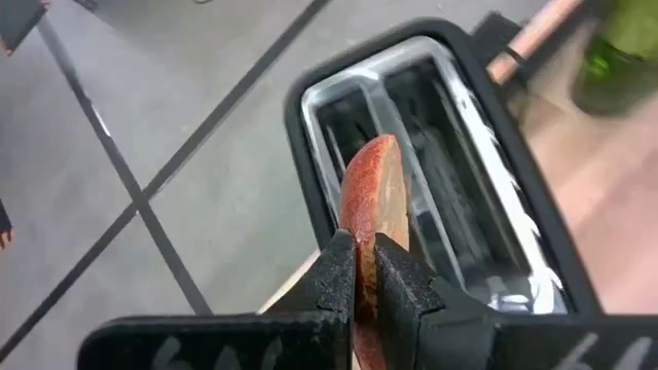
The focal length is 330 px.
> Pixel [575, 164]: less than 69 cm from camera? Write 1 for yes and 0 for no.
1
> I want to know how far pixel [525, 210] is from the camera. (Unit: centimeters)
About 16.6 cm from the camera.
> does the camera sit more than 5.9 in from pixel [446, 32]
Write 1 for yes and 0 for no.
1
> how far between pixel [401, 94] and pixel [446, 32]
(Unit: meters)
Somewhere around 0.043 m.
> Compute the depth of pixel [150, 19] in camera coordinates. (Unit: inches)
Around 74.7 in.
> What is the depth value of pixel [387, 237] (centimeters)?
It's 9.9 cm away.
